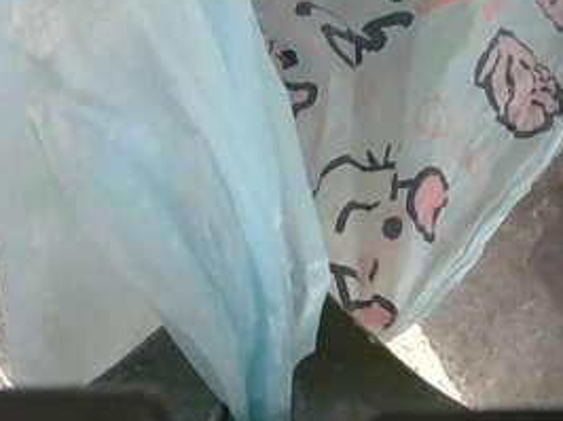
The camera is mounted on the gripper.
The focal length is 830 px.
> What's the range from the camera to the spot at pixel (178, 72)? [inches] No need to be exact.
It's about 4 in away.
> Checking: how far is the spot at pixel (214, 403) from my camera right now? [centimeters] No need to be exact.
I'd say 8 cm.
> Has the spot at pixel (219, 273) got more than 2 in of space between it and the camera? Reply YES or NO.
YES.
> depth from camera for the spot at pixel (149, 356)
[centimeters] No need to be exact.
The depth is 9 cm.
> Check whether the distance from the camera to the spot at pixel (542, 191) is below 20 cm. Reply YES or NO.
NO.
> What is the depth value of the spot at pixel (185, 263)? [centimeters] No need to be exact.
The spot at pixel (185, 263) sits about 10 cm away.
